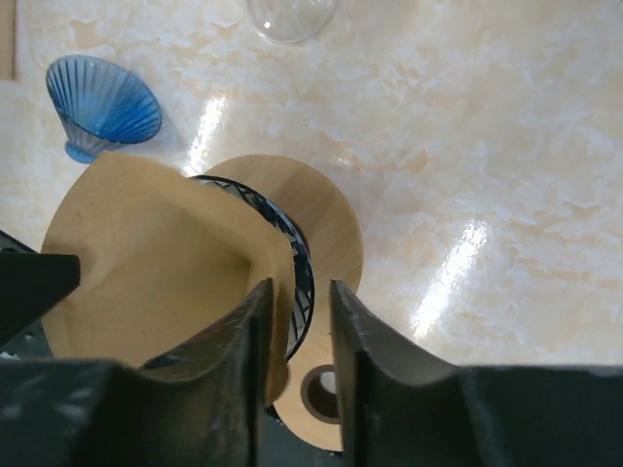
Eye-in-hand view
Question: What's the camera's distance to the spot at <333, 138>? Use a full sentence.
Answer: The estimated depth of the spot at <333, 138> from the camera is 34.6 centimeters.

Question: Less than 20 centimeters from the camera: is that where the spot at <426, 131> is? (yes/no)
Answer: no

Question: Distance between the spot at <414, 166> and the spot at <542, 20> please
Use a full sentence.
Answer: The direct distance between the spot at <414, 166> and the spot at <542, 20> works out to 14.8 centimeters.

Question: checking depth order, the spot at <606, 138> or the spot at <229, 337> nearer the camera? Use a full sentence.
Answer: Out of the spot at <606, 138> and the spot at <229, 337>, closest to the camera is the spot at <229, 337>.

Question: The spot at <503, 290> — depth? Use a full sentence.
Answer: Looking through the camera, the spot at <503, 290> is about 33.8 centimeters away.

